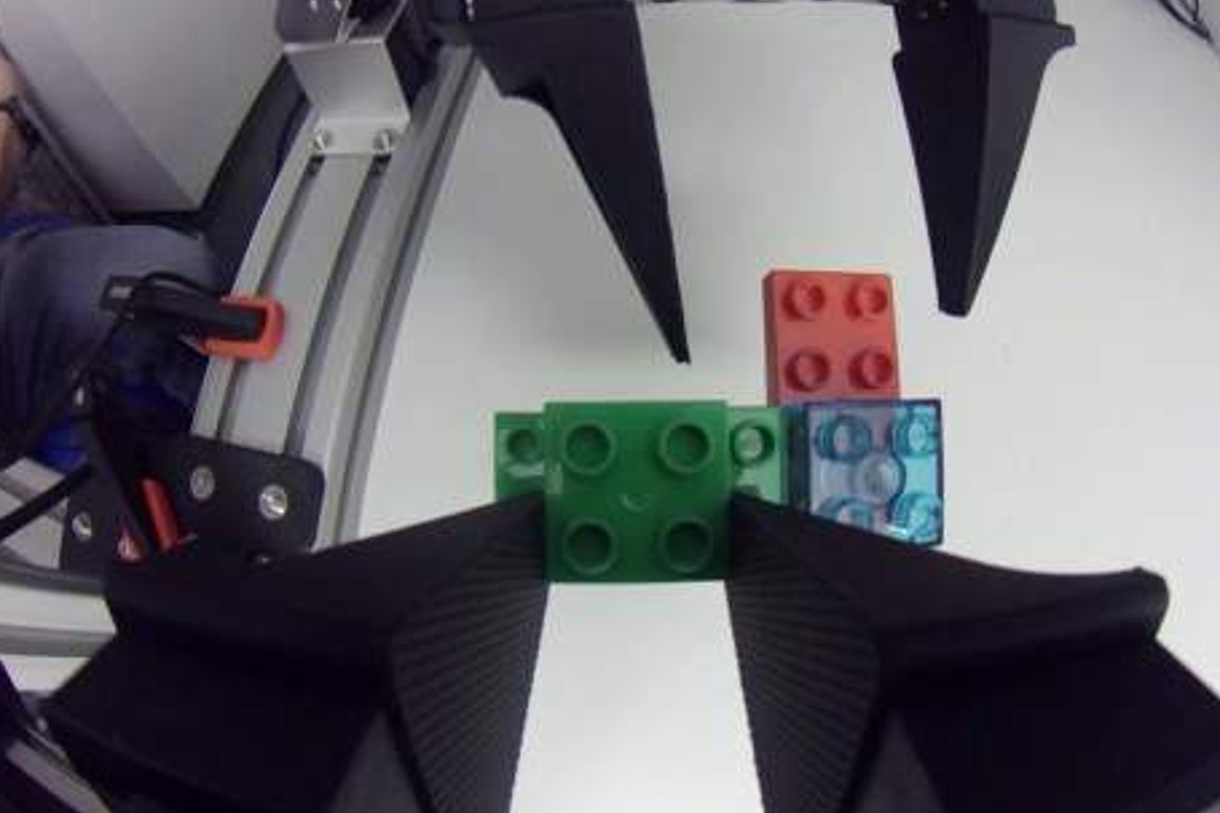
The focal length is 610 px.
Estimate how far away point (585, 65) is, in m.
0.105
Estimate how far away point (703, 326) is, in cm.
29.1
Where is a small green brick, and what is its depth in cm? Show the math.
Position in the image: (636, 454)
Endpoints: (545, 492), (727, 492)
Size in pixels = 727 - 545 = 182 px
True size ≈ 3.1 cm
Distance from the camera = focal length · true size / size in pixels = 610 · 3.1 / 182 = 10.4 cm
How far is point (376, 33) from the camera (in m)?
0.238
